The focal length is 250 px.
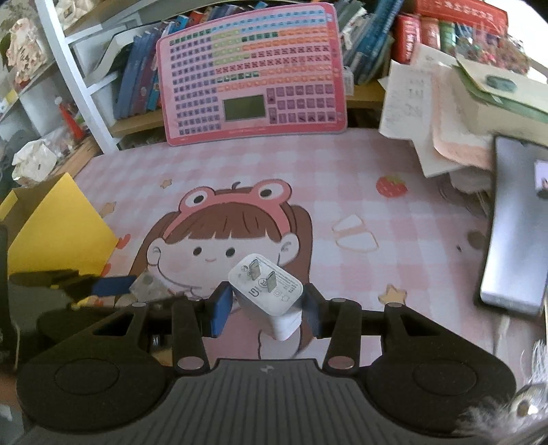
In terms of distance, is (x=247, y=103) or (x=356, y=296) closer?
(x=356, y=296)

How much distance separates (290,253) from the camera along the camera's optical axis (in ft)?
0.77

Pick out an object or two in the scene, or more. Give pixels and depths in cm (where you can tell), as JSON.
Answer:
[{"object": "phone", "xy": [513, 222]}, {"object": "white plug", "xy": [265, 285], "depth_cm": 12.8}]

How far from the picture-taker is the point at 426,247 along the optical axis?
0.680ft

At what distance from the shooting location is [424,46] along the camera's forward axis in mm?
289

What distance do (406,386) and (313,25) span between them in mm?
419

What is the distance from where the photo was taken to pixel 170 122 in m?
0.41

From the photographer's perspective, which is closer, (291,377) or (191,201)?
(291,377)

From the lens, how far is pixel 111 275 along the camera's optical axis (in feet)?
0.85

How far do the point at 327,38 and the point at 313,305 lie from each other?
37.2cm

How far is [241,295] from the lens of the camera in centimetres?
13.2

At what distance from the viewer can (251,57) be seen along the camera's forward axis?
33.4cm

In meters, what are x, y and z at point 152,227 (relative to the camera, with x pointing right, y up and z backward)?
(-0.143, 0.000, -0.300)

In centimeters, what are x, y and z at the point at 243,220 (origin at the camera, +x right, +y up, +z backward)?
(-2.4, 0.7, -27.6)

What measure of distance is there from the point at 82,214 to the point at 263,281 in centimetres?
23.6

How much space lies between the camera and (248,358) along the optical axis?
17.8 centimetres

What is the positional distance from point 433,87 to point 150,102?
0.55 meters

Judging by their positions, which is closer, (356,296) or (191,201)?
(356,296)
